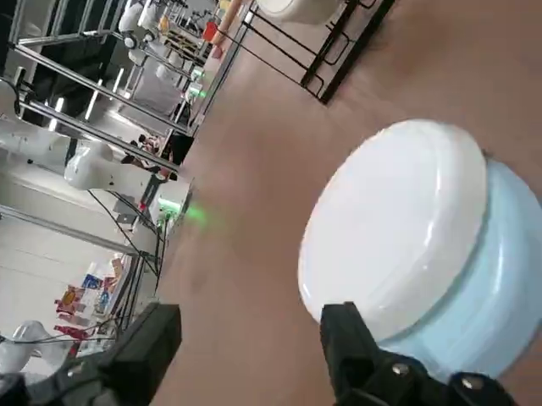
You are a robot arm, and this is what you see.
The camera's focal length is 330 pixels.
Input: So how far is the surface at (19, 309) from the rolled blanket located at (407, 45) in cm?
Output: I can't spot any rolled blanket.
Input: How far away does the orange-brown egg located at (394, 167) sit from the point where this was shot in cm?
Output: I can't tell, because I don't see any orange-brown egg.
